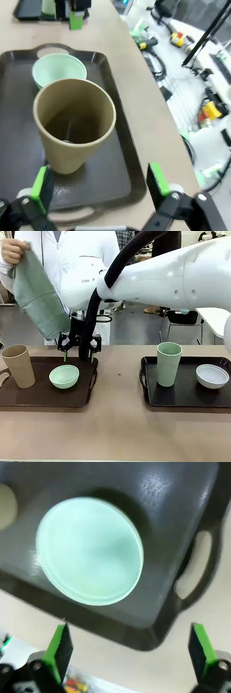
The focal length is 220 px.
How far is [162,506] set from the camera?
22.0 centimetres

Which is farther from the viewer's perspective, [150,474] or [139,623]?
[139,623]

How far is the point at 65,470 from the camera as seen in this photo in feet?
0.76

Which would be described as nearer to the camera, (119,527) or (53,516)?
(53,516)

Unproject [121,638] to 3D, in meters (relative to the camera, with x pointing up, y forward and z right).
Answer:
(-0.087, 0.305, 0.008)

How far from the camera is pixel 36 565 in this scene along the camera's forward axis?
1.028 ft

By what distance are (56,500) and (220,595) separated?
0.776 ft

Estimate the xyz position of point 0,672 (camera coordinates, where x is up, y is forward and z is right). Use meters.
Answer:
(-0.047, 0.092, -0.058)

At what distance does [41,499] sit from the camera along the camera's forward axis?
10.18 inches

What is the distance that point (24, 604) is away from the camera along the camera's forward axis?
37.5 centimetres

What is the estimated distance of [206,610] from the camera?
0.880ft

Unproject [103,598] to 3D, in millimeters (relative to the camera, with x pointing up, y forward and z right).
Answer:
(-23, 241, -13)

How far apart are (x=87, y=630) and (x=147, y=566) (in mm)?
129

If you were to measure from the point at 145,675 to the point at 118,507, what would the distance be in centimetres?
29.4

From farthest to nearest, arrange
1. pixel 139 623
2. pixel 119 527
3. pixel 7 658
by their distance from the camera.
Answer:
pixel 7 658
pixel 139 623
pixel 119 527

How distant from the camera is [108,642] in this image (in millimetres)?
352

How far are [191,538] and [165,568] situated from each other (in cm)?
4.8

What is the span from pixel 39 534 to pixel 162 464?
146mm

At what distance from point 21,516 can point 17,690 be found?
25.1 centimetres

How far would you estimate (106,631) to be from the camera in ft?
1.01

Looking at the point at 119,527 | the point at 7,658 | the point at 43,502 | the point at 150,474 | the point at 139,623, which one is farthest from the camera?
the point at 7,658

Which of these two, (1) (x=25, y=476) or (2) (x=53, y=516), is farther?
(1) (x=25, y=476)

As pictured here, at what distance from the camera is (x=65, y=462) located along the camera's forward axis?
227 mm
